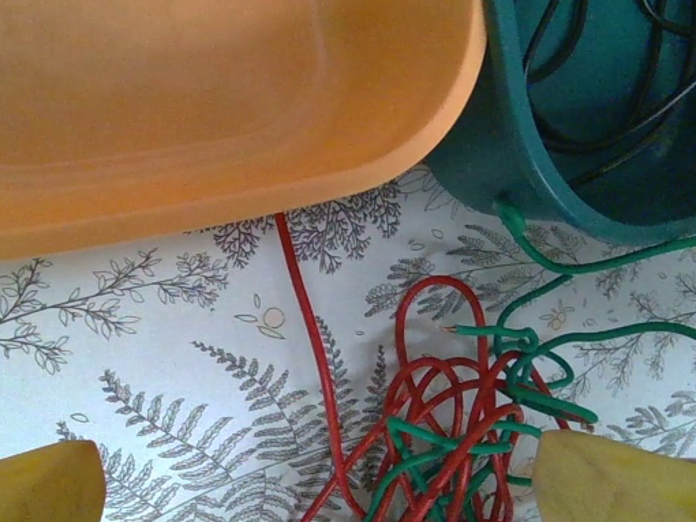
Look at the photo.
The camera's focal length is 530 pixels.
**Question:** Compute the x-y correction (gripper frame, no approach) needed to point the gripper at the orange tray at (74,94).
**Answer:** The in-plane displacement from the gripper axis to the orange tray at (74,94) amounts to 6.9 cm to the left and 5.1 cm up.

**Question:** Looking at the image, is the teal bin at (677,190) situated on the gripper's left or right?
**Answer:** Looks like right.

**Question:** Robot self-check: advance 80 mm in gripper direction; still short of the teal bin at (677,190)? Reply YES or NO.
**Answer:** YES

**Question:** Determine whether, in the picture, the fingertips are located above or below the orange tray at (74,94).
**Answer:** The fingertips appear below the orange tray at (74,94) in the picture.

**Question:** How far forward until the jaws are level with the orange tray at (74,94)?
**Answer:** 8.9 cm in the pointing direction.

